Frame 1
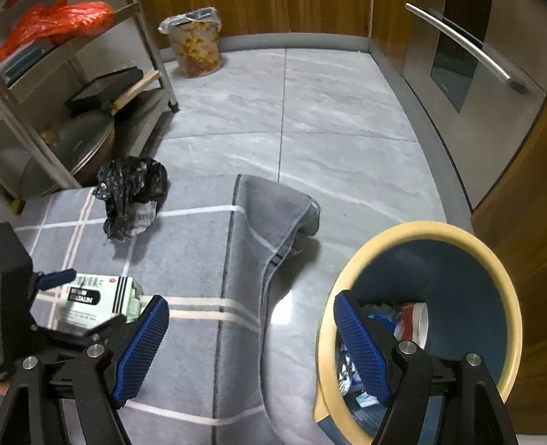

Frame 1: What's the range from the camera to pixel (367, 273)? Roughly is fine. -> 0.27 m
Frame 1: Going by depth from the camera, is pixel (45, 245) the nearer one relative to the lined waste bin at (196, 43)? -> yes
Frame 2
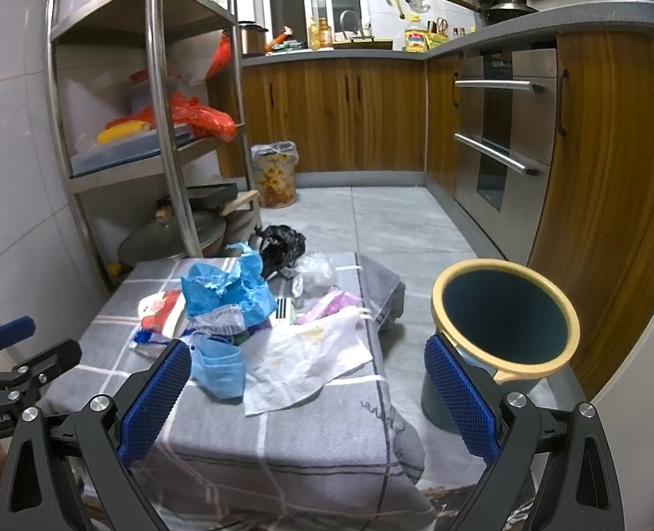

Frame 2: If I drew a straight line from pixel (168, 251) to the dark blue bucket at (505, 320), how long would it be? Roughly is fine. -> 0.78 m
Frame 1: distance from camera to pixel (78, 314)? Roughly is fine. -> 0.23 m
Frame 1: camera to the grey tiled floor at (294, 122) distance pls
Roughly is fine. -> 0.77 m
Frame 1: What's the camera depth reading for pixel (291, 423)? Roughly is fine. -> 0.36 m
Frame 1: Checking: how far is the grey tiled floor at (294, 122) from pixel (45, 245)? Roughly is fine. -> 0.74 m
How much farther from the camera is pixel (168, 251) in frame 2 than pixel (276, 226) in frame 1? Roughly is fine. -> 0.25 m
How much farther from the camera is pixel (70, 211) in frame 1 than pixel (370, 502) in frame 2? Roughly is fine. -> 0.07 m
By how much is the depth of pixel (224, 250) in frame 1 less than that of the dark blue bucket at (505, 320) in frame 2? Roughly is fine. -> 0.22 m
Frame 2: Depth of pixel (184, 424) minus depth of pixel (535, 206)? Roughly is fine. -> -0.31 m
